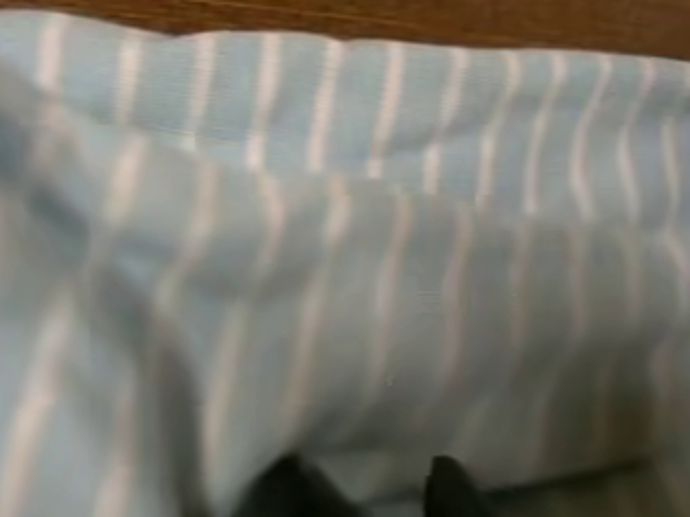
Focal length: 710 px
Q: Looking at this photo, what's the depth of pixel column 631, row 285 (cm)?
A: 12.4cm.
Q: how far is it pixel column 329, row 507 to pixel column 533, row 18
(in cm)
A: 9.4cm.
Q: In three-dimensional space, how far apart are pixel column 614, row 303 and pixel column 623, row 314 (cm)?
A: 0.3cm.
Q: Is distance camera to pixel column 329, row 507 smaller than 20cm?
A: Yes.
Q: What is the distance between pixel column 605, row 362 and pixel column 631, row 285, measured point to point (cm)?
A: 1.4cm.
Q: Find which of pixel column 33, row 437 and pixel column 533, row 18 lies farther from the camera.
A: Pixel column 533, row 18.
